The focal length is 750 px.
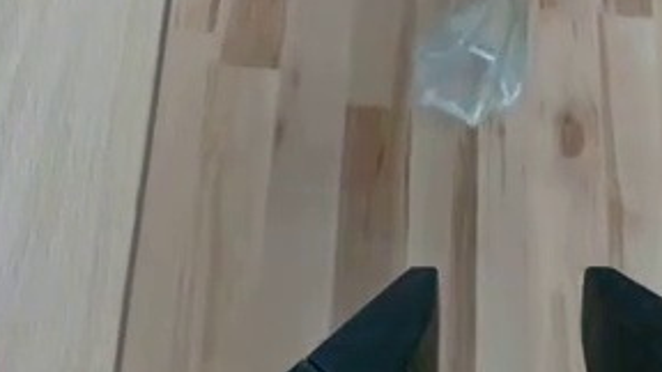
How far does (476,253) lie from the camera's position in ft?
1.517

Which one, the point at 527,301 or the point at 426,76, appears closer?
the point at 527,301

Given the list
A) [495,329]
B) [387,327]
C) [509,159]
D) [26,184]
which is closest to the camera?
[387,327]

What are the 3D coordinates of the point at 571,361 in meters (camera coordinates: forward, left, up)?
(0.443, -0.148, -0.109)

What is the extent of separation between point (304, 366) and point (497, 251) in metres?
0.403

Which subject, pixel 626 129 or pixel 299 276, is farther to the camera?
pixel 626 129

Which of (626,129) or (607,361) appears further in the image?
(626,129)

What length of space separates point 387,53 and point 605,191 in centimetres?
17.4

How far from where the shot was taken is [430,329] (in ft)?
0.295

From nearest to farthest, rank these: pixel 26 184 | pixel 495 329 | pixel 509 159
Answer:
pixel 26 184
pixel 495 329
pixel 509 159

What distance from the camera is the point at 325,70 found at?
499 mm

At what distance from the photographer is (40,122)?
32.4cm

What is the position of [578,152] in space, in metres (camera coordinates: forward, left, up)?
(0.486, -0.168, 0.022)

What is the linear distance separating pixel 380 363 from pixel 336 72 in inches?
17.06

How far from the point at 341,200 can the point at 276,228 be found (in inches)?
1.68

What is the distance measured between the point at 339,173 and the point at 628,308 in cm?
39.3

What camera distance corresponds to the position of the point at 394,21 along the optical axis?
1.679ft

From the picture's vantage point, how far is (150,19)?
1.116ft

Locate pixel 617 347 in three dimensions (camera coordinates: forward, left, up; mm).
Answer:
(85, -34, -19)

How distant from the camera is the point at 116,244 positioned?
0.309 metres

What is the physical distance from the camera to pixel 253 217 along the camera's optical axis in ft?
1.529

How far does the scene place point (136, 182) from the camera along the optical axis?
317mm

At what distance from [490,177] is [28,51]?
276 millimetres
